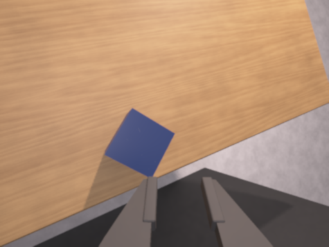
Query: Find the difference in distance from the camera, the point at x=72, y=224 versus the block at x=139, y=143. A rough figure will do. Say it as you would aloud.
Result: Fifty-six centimetres
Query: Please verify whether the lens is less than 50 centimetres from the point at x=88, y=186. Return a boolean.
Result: True
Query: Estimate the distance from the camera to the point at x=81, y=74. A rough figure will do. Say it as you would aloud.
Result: Twenty centimetres
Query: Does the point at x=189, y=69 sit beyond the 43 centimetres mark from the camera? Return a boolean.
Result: False
